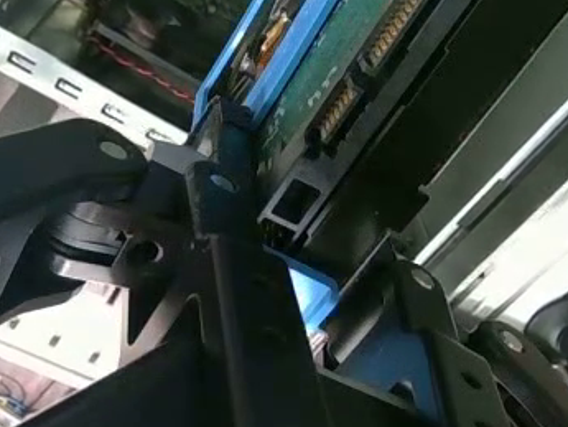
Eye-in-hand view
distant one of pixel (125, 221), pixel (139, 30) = pixel (139, 30)
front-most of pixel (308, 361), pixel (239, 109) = pixel (308, 361)
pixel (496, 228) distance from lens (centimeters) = 32
